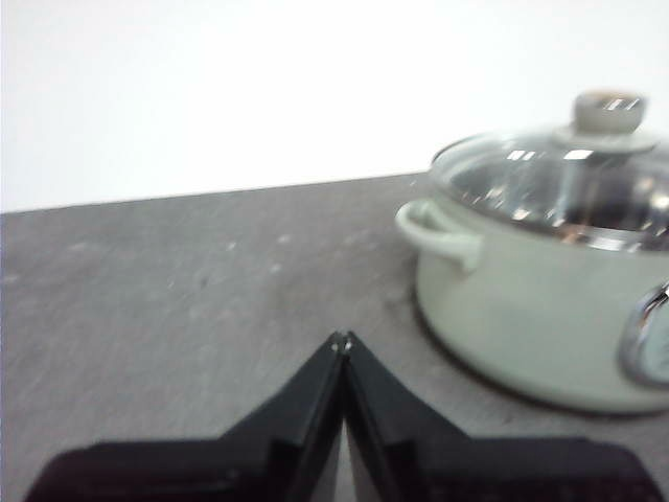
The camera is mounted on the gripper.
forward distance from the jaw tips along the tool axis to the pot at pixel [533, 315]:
6 in.
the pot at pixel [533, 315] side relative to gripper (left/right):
Right.
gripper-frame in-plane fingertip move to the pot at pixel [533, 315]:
Right: 5 in, down: 3 in.
